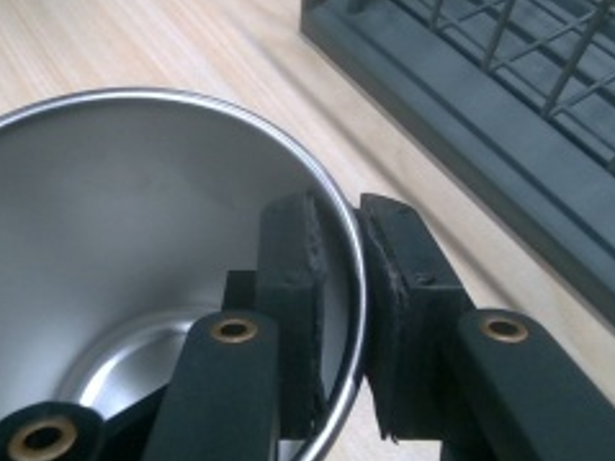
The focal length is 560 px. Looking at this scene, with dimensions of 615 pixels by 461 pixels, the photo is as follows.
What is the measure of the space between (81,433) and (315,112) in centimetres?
20.3

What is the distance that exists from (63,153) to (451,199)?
149 millimetres

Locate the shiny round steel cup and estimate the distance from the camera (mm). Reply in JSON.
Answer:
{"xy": [34, 279], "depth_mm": 142}

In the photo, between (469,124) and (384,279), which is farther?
(469,124)

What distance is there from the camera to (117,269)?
16.1 centimetres

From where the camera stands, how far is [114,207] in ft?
0.481

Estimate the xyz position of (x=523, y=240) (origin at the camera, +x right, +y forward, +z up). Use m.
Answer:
(0.081, 0.214, -0.004)

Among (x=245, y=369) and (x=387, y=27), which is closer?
(x=245, y=369)

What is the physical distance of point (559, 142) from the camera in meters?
0.211

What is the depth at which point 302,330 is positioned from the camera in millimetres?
76

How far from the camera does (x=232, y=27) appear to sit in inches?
10.71

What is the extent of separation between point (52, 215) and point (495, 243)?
155mm

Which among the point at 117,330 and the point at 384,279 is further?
the point at 117,330

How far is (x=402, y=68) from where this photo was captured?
0.777 feet

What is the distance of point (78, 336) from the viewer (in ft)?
0.531

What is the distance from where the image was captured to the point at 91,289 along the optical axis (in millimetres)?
160

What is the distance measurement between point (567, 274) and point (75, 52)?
23.2cm

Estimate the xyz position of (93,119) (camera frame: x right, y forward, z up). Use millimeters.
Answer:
(-48, 123, 25)
